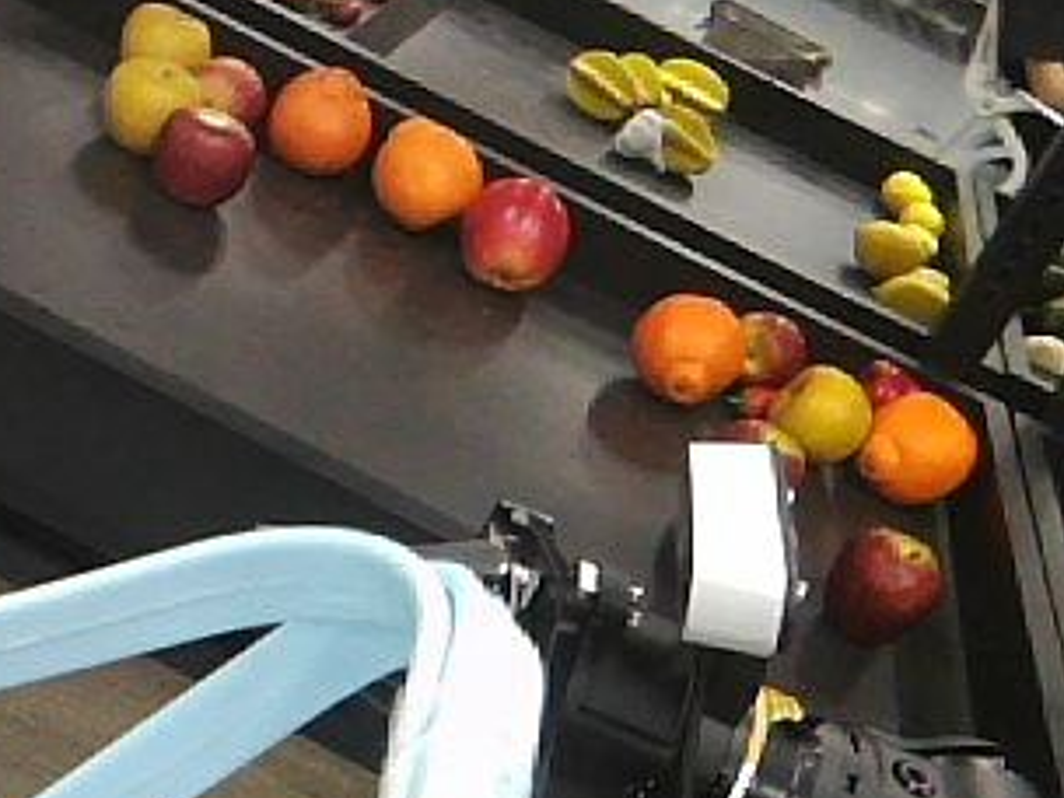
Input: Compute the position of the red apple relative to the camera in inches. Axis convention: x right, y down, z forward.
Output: -3.8, -9.4, 41.4
